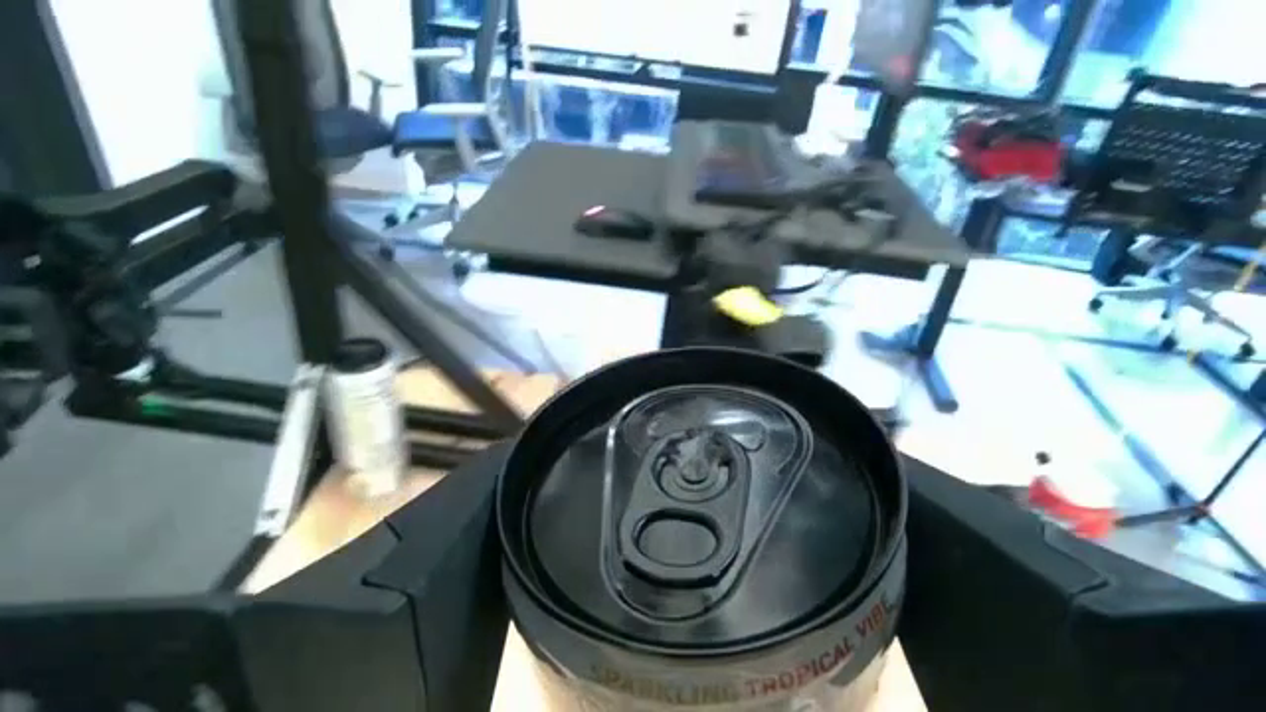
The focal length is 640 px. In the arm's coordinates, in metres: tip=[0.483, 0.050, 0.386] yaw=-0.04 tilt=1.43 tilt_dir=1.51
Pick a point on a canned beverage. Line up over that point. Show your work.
Canned beverage: pixel (697, 519)
Where the gripper would land: (707, 464)
Error right in the image: about -0.005 m
Error up in the image: about -0.022 m
Image right, in the arm's axes = (cos(yaw), sin(yaw)) = (cos(-0.04), sin(-0.04)) = (0.999, -0.040)
Image up, in the arm's axes = (-sin(yaw), cos(yaw)) = (0.040, 0.999)
Move = error right * image right + error up * image up = -0.005 * (0.999, -0.040) + (-0.022) * (0.040, 0.999) = (-0.006, -0.022) m
Goal = tip + move = (0.483, 0.050) + (-0.006, -0.022) = (0.477, 0.028) m
Length of the move = sqrt((-0.006)^2 + (-0.022)^2) = 0.023 m
Lined up to begin with (within 0.02 m)? 0.023 >= 0.02, so no
